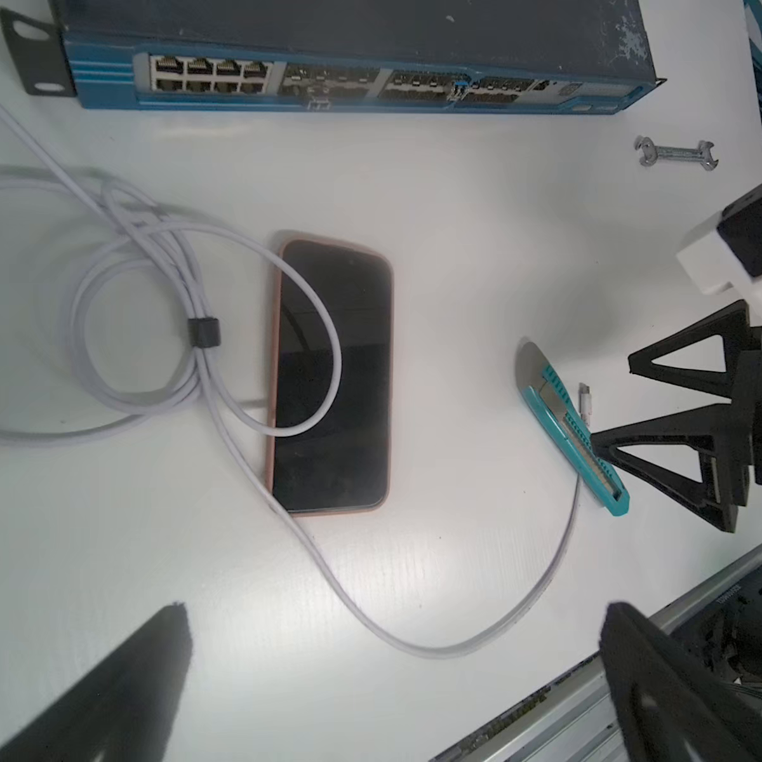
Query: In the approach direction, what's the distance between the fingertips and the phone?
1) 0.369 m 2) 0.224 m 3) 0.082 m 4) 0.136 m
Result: 4
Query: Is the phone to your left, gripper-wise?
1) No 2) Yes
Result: 2
